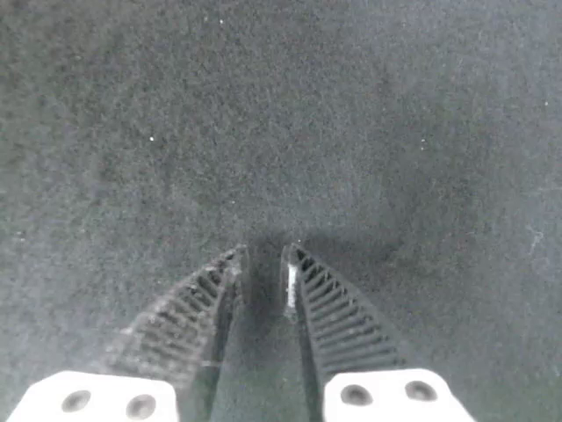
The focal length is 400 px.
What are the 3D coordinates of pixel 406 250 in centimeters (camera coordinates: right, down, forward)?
(5.0, 1.8, 15.4)

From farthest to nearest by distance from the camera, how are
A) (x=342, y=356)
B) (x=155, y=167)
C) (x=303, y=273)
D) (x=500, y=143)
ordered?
1. (x=500, y=143)
2. (x=155, y=167)
3. (x=303, y=273)
4. (x=342, y=356)

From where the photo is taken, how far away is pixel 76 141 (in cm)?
13.1

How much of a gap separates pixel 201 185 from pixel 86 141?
3.9 cm

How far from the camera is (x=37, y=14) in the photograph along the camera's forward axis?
0.427 feet

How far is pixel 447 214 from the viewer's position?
0.158m

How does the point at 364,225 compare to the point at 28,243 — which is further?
the point at 364,225

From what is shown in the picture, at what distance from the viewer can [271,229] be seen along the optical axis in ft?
0.468

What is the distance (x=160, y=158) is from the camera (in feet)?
0.446

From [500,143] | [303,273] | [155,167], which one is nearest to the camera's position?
[303,273]

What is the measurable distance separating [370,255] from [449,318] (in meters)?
0.041

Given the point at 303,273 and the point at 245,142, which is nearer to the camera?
the point at 303,273

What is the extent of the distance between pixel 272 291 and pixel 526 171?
117 millimetres

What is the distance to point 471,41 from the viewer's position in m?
0.164

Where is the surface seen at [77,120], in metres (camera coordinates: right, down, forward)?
(-0.065, -0.027, 0.131)

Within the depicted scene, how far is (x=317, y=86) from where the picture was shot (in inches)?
5.87

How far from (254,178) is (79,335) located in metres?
0.076

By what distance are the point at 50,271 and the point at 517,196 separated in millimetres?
177

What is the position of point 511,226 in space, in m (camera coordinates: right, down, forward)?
(0.096, 0.009, 0.164)

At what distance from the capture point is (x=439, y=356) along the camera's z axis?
0.507ft

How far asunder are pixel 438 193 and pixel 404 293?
0.041 metres

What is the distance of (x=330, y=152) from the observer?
0.489 ft

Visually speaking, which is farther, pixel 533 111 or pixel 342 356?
pixel 533 111
